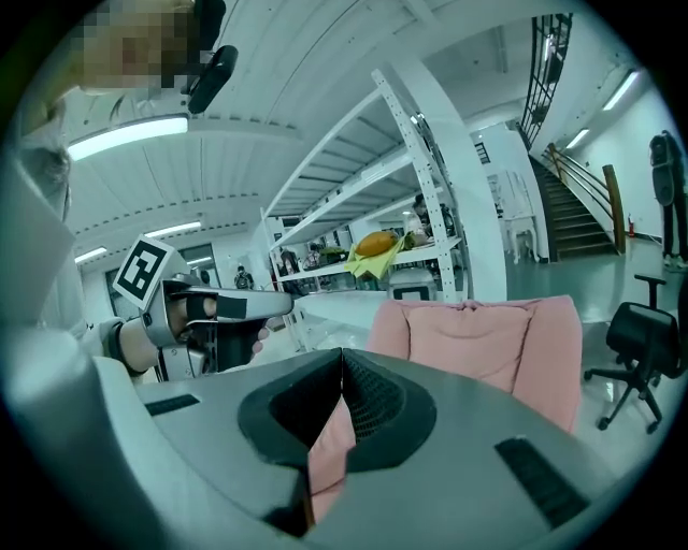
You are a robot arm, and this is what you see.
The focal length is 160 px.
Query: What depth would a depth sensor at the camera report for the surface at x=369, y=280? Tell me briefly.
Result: That's 2.58 meters.
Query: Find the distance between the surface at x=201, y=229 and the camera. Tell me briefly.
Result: The depth is 3.49 meters.
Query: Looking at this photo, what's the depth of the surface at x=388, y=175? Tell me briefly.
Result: About 0.71 meters from the camera.
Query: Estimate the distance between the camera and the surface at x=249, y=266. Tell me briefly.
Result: Depth: 4.37 meters.
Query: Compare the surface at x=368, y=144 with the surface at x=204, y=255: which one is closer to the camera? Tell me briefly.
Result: Going with the surface at x=368, y=144.
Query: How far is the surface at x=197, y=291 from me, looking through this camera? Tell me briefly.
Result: The surface at x=197, y=291 sits about 0.12 meters away.
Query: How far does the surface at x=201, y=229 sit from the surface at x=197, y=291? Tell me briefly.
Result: About 5.16 meters apart.
